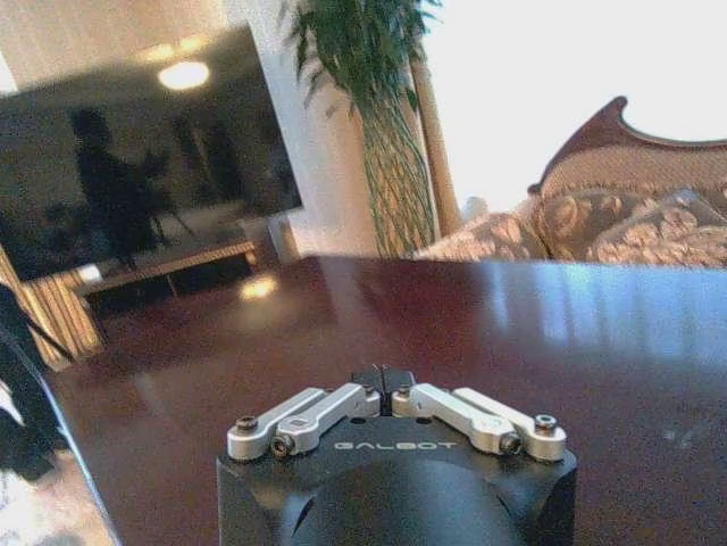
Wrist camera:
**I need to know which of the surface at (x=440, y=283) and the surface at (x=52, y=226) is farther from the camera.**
the surface at (x=52, y=226)

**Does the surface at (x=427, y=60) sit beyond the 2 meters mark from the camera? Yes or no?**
yes

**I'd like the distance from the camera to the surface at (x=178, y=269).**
2.25 meters

